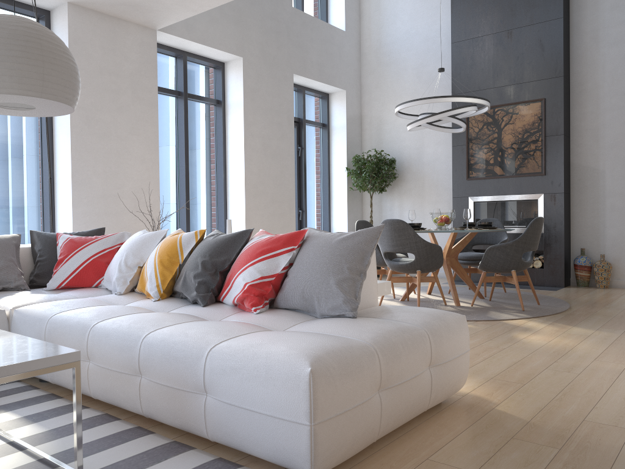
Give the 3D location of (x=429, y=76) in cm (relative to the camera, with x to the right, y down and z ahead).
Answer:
(180, -242, 831)

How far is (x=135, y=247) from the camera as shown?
3448mm

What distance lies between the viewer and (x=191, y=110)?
22.6 ft

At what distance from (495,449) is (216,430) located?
1.05 meters

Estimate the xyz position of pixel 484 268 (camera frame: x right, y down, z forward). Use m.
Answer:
(1.69, 0.33, 5.31)

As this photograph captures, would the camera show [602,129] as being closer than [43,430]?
No

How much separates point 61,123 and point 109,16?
121 cm

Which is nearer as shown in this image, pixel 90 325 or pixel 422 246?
pixel 90 325

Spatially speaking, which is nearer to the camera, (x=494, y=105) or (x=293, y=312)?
(x=293, y=312)

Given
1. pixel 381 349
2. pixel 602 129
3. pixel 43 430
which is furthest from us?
pixel 602 129

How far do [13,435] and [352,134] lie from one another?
7.39 meters

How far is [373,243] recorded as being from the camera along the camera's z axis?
100 inches

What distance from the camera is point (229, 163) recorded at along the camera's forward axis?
281 inches

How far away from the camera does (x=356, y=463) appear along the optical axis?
6.34 ft

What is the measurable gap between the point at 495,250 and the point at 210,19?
4273 mm

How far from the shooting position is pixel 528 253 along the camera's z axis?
18.0 ft

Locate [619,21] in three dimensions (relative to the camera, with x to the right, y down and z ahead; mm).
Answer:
(3800, -2643, 6706)

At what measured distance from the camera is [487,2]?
7.40m

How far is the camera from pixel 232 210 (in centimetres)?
714

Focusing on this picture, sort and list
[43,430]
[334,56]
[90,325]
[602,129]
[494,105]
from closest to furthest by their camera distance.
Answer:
[43,430] → [90,325] → [602,129] → [494,105] → [334,56]

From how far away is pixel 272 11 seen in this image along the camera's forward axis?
738 centimetres

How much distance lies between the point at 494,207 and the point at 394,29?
11.1ft

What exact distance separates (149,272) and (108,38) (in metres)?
3.37
